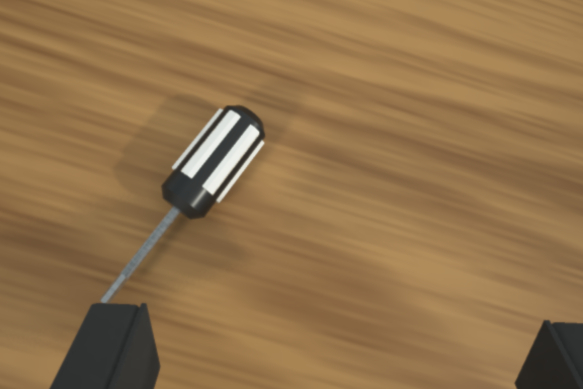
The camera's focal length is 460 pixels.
Straight-line range from the fingertips to point (261, 331): 59 mm.
Measured at the fingertips, my distance to the screwdriver near (201, 176) is 70 mm.
For the fingers to line up with point (514, 357), the hand should shift 69 mm to the right.
Counting only the direction the gripper points, point (514, 357) is ahead of the jaw tips by 40 mm.
